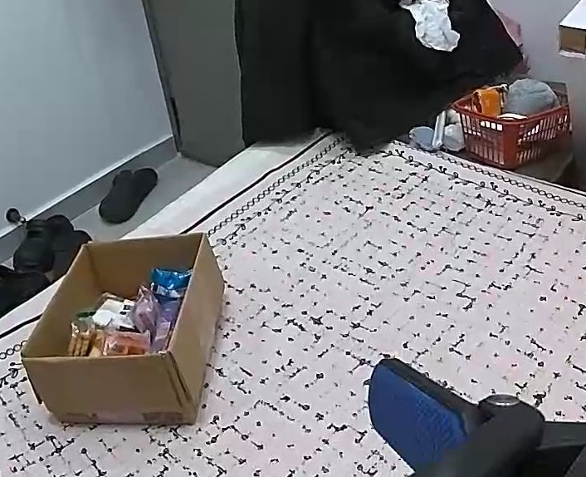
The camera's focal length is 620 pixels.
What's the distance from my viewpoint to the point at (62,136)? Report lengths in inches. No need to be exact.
68in or so.
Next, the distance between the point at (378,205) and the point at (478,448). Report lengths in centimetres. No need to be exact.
The distance is about 75cm.
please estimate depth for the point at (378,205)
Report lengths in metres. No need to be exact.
Approximately 0.83m.
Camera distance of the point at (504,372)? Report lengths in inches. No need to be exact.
About 22in from the camera.
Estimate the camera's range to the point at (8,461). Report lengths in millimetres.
Estimated at 538mm.
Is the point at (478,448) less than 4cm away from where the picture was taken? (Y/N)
N
